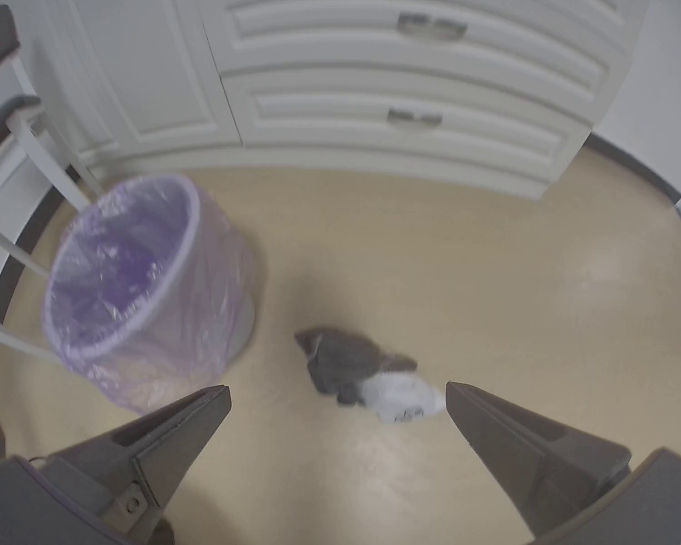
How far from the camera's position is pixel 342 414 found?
0.320 meters

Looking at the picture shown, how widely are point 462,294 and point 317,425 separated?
0.332 m

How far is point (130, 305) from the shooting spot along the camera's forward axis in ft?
0.867

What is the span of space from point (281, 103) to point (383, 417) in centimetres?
59.1

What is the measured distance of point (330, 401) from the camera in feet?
1.077

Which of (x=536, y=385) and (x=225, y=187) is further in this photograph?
(x=225, y=187)

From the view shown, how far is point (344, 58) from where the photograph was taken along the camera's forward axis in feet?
1.064

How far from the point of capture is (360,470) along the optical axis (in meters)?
0.279

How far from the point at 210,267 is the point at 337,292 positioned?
0.798ft

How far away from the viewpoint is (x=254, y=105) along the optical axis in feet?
1.380

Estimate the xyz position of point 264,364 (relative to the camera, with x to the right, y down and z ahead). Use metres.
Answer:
(-0.123, 0.149, 0.355)

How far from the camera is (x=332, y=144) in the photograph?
497mm

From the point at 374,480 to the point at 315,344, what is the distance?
0.750 ft

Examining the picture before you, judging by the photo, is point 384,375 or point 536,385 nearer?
point 384,375

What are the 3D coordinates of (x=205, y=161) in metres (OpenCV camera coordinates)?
(-0.386, -0.320, 0.578)

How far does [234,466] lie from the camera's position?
0.276 meters

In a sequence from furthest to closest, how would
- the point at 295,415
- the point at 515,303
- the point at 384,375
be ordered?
1. the point at 515,303
2. the point at 295,415
3. the point at 384,375

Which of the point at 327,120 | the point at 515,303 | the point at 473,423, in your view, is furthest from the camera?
the point at 327,120

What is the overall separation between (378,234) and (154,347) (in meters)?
0.413

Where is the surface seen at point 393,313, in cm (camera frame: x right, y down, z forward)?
(9.1, 7.0, 39.3)

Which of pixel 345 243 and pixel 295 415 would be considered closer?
pixel 295 415

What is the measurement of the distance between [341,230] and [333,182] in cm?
14.9

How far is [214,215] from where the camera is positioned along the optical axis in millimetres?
221
